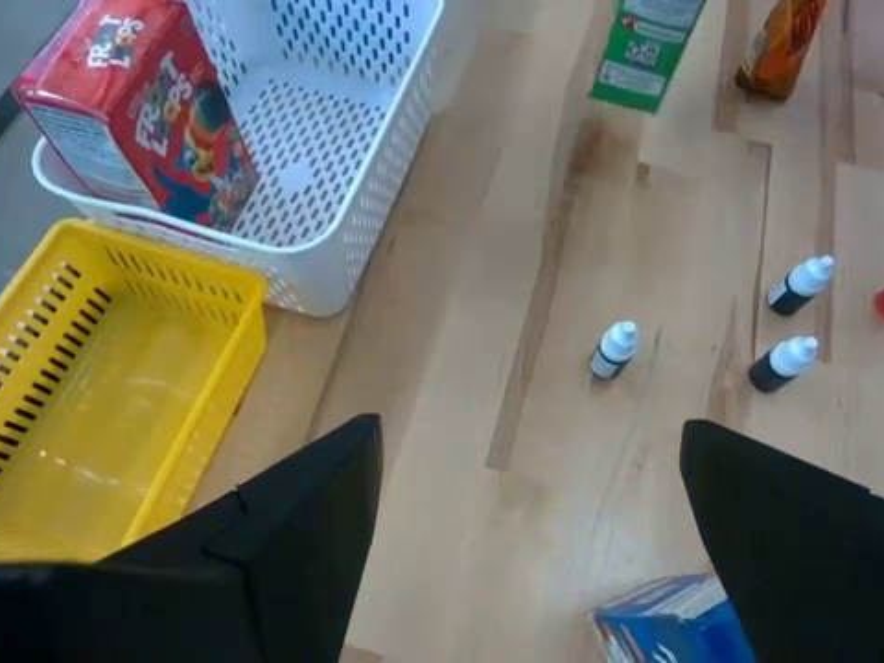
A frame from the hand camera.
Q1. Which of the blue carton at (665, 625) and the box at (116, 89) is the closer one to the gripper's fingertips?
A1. blue carton

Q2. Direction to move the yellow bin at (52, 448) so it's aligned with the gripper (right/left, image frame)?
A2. right

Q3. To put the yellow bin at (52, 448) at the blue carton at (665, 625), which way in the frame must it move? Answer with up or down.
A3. down

